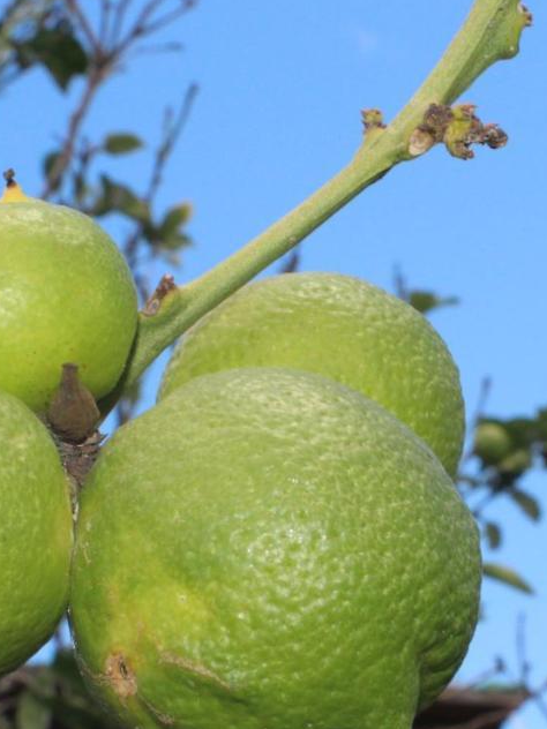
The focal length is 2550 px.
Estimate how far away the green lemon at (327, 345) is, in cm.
46.1
